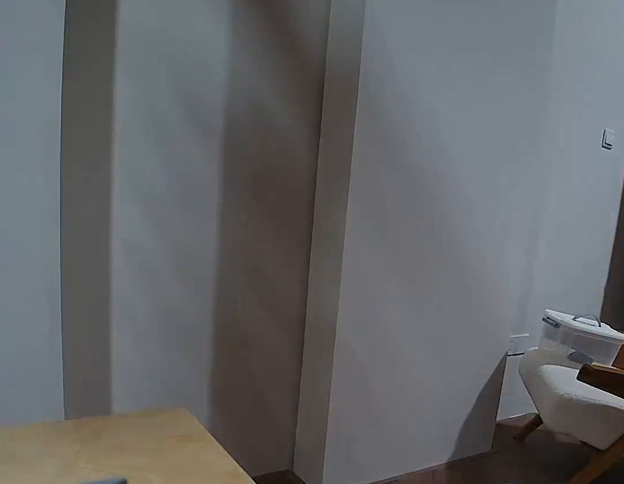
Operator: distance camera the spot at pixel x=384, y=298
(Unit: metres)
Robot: 1.799 m.
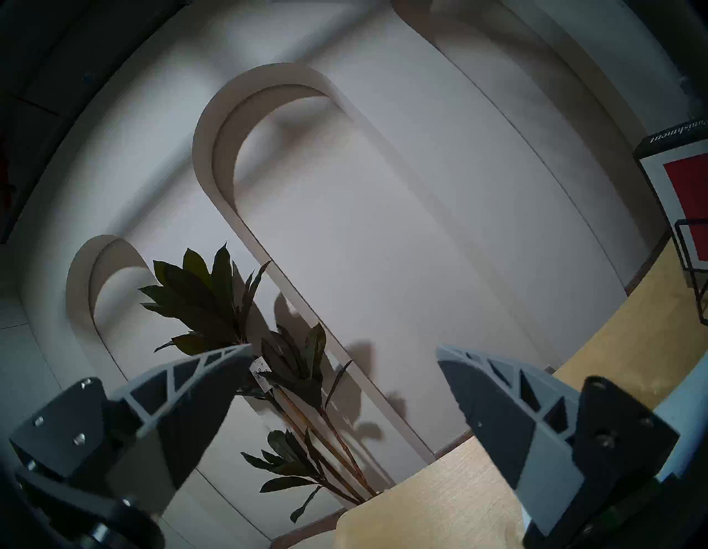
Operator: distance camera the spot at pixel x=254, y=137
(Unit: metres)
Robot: 1.401 m.
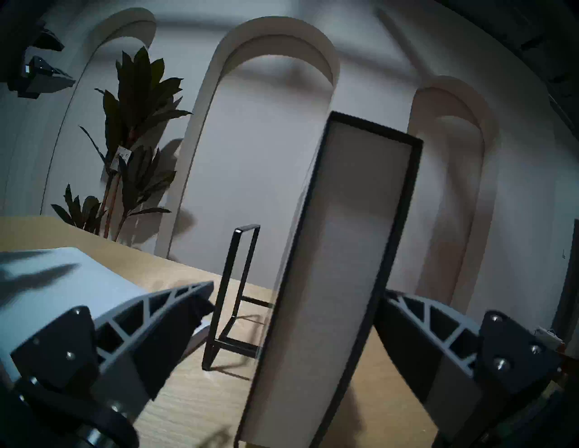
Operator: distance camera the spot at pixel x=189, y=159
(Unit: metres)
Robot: 1.401 m.
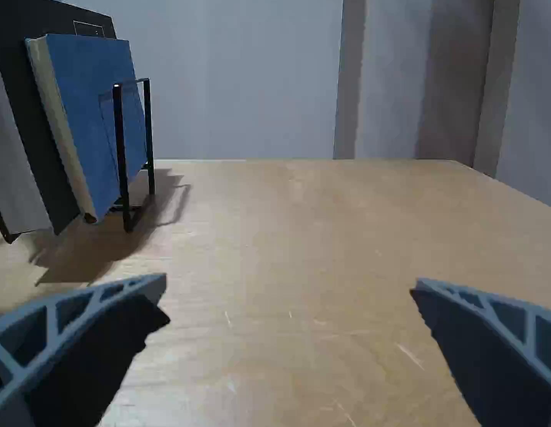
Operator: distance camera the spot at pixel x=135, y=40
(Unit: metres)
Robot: 1.413 m.
